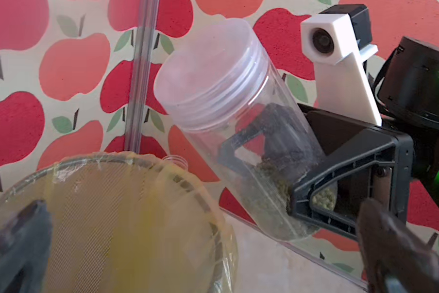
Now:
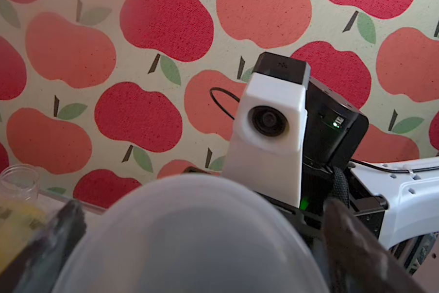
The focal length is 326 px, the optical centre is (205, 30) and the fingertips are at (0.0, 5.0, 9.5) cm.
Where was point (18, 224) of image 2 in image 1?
[167, 177]
